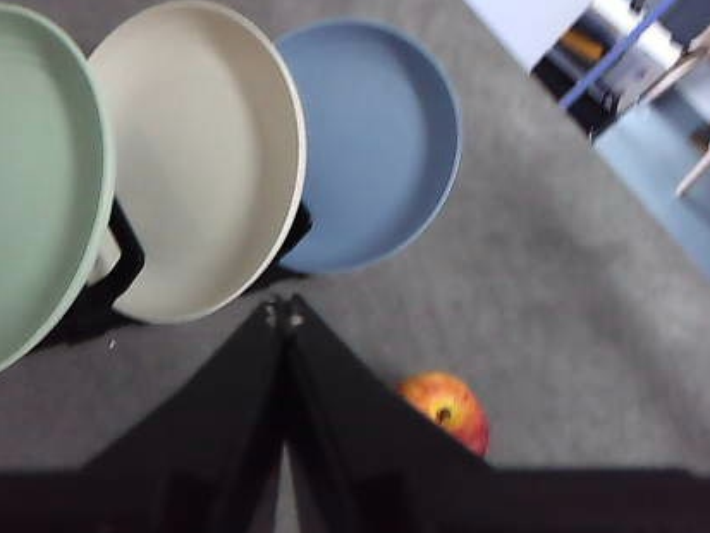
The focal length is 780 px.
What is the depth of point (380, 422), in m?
0.088
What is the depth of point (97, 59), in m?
0.522
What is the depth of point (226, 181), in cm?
48.3
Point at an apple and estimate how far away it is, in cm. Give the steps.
Pixel: (439, 396)
Edge pixels: (413, 375), (489, 432)
Size in pixels = √((489 − 413)² + (432 − 375)²) = 95 px
Actual size ≈ 6.1 cm
Distance = focal length × actual size / size in pixels = 780 × 6.1 / 95 = 50.1 cm
